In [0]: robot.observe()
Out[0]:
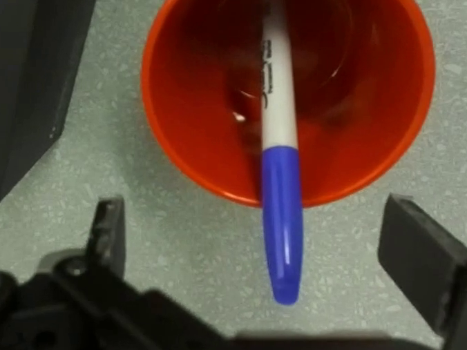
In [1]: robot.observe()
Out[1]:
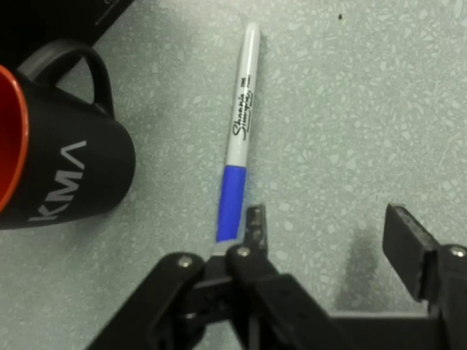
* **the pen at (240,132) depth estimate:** 0.22 m
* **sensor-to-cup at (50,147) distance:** 0.19 m
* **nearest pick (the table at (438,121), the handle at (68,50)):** The table
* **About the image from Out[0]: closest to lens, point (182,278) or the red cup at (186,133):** The red cup at (186,133)
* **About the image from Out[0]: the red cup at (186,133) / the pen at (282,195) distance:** 0.04 m
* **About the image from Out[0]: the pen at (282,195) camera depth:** 0.17 m
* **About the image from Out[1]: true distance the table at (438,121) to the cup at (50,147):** 0.19 m
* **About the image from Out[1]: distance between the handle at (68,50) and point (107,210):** 0.11 m
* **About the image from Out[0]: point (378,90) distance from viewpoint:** 0.19 m
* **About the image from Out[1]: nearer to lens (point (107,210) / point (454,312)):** Point (454,312)
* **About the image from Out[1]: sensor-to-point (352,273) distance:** 0.19 m
